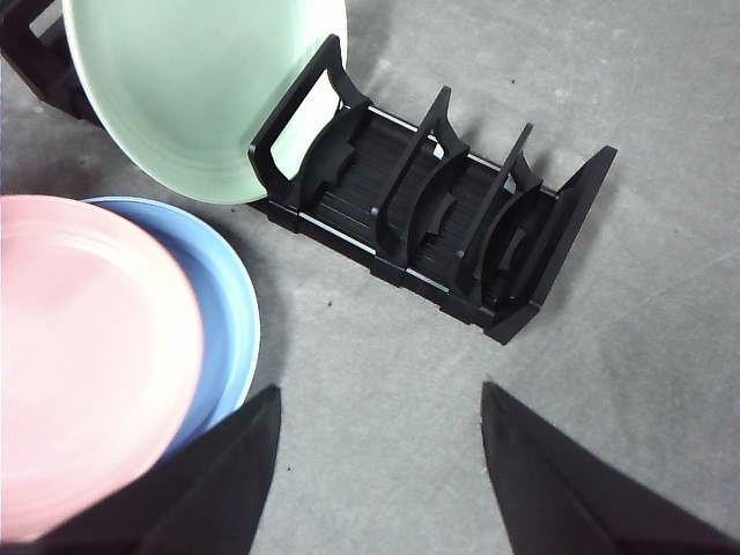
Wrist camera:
Input: Can you see a pink plate? (Y/N)
Output: Y.
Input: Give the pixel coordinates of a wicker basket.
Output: This image doesn't seem to have a wicker basket in it.
